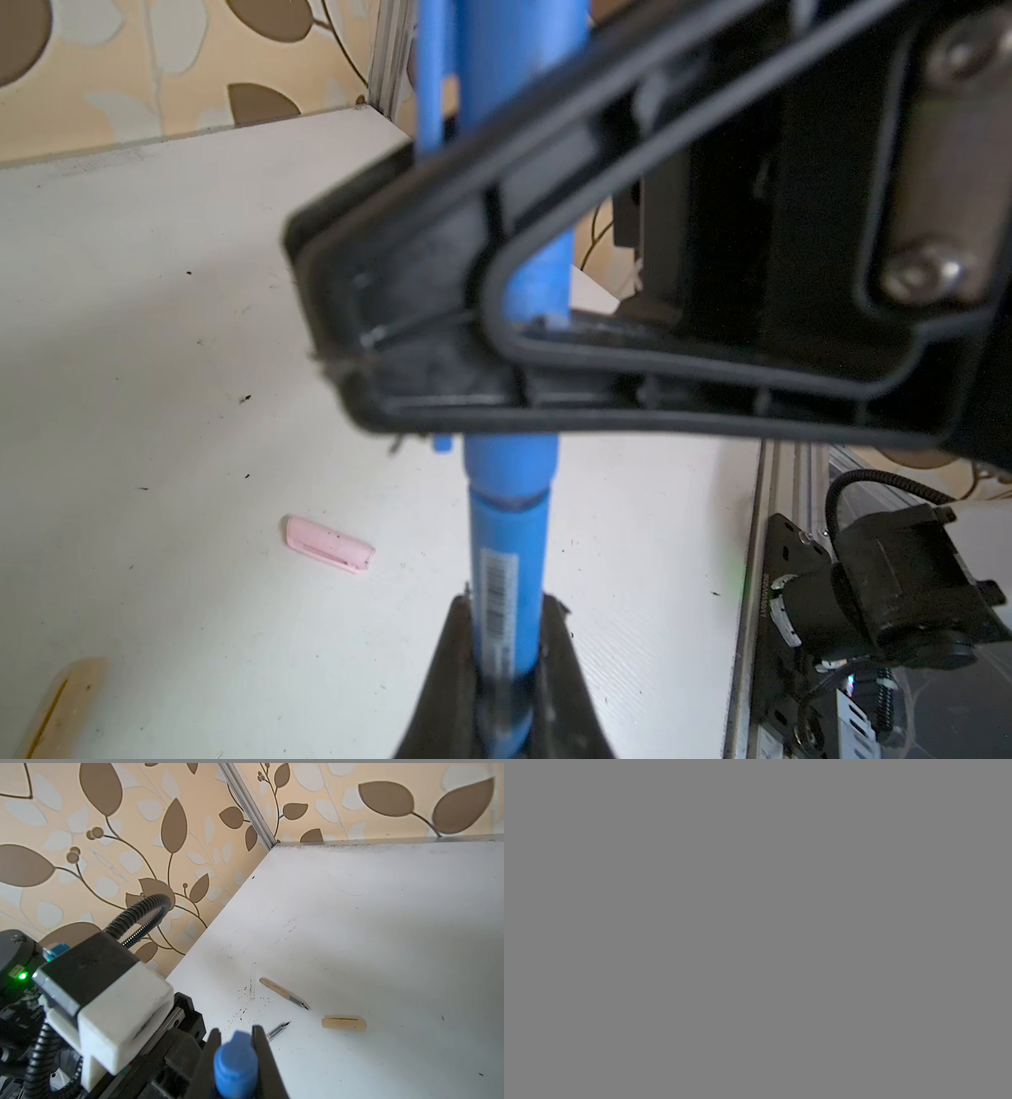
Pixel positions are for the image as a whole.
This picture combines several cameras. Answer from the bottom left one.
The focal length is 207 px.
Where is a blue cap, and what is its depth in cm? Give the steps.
Location: (234, 1065)
Opposite edges: (213, 1071), (258, 1071)
Apparent size = 258 − 213 = 45 px
Real size ≈ 1.4 cm
Depth = focal length × real size / apparent size = 207 × 1.4 / 45 = 6.4 cm
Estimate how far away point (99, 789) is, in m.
0.551
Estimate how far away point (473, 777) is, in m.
0.325
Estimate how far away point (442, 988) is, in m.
0.271
